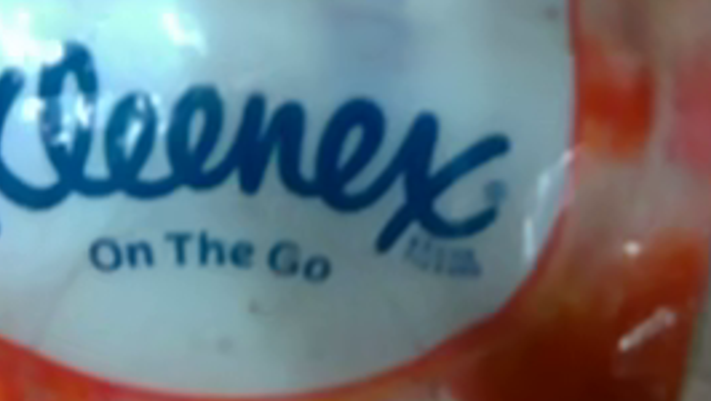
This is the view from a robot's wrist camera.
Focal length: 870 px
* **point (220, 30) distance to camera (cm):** 4.8
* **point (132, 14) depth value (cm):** 4.7
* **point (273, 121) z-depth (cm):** 4.9
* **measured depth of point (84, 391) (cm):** 5.3
